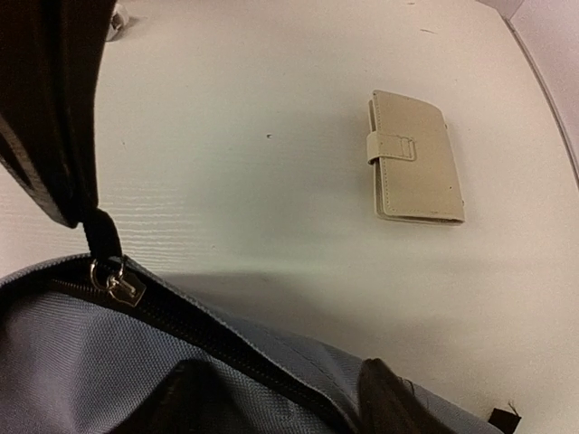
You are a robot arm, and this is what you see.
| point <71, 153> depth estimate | 58 mm |
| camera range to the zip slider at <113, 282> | 77 mm |
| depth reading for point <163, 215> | 208 mm |
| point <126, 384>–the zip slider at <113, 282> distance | 38 mm |
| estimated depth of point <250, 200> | 217 mm |
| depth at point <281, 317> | 193 mm |
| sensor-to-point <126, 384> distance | 84 mm |
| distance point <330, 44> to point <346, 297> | 238 mm |
